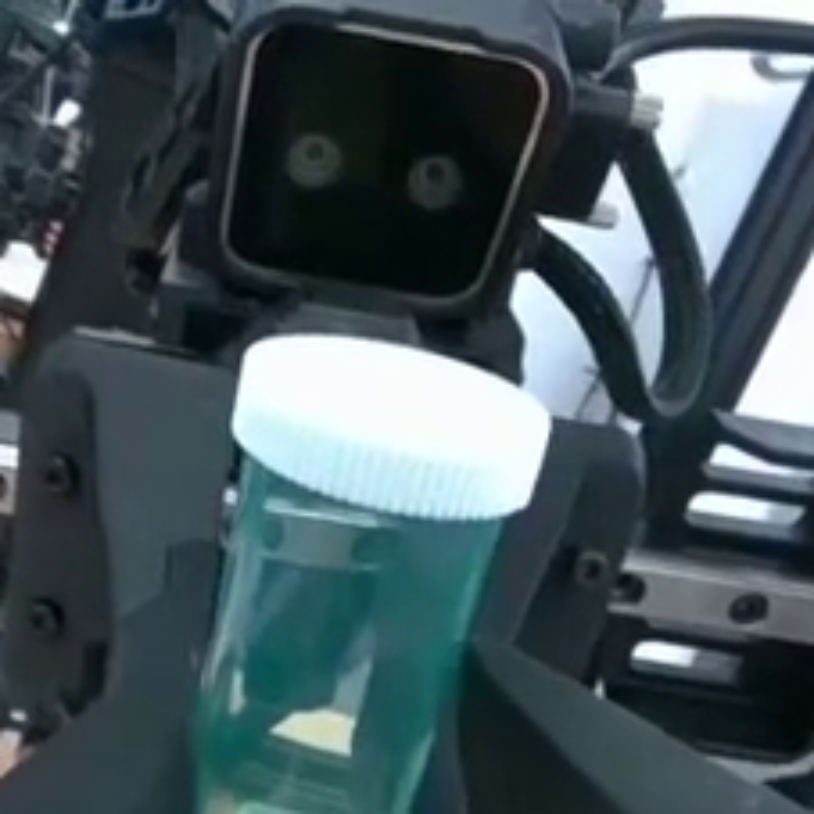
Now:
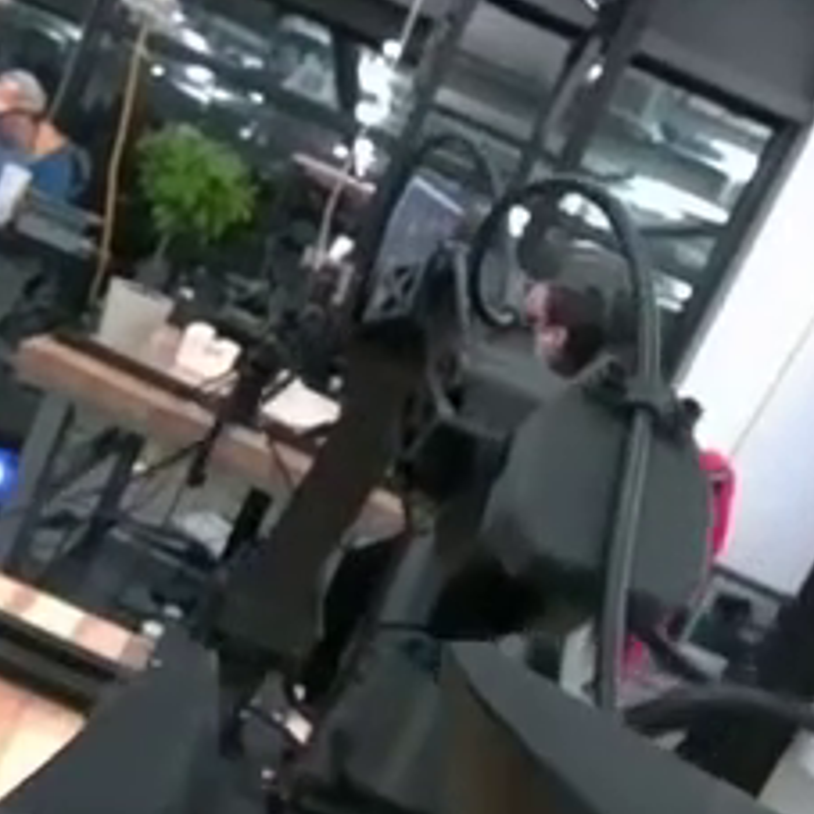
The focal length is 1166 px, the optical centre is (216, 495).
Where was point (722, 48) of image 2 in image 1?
out of view
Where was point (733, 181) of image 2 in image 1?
hidden
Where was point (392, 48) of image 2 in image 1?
out of view
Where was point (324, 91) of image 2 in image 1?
out of view
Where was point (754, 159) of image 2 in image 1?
hidden
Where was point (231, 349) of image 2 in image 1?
out of view
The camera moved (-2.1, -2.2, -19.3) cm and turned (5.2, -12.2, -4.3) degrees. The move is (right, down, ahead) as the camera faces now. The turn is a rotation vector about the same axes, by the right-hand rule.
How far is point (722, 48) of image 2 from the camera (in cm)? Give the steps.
Same point in image 1: out of view, so can't triangulate
Depth by eye ≈ 442.4 cm
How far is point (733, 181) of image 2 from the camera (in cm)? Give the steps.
Same point in image 1: hidden, so can't triangulate
Depth by eye ≈ 445.9 cm
